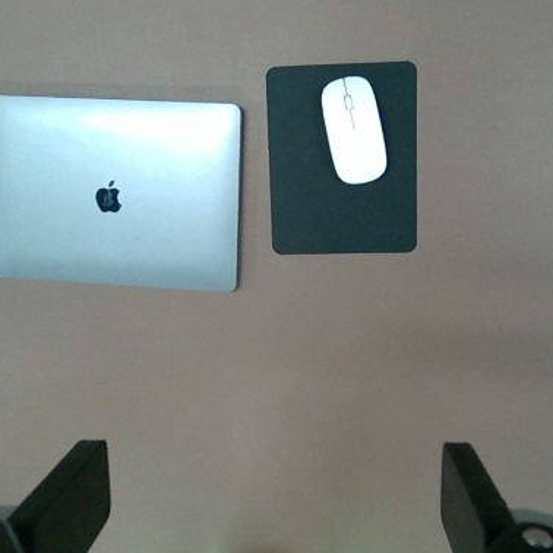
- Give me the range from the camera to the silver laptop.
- approximately 65.0 cm
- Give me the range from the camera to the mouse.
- approximately 59.9 cm
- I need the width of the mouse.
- approximately 5.6 cm
